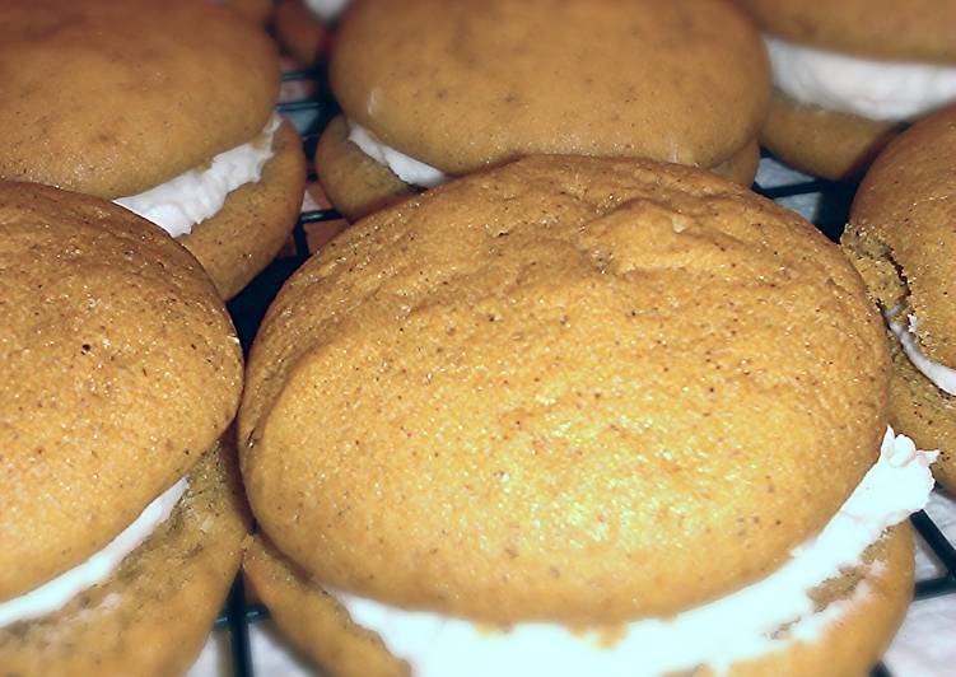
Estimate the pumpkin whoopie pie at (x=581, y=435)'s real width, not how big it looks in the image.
3.1 inches
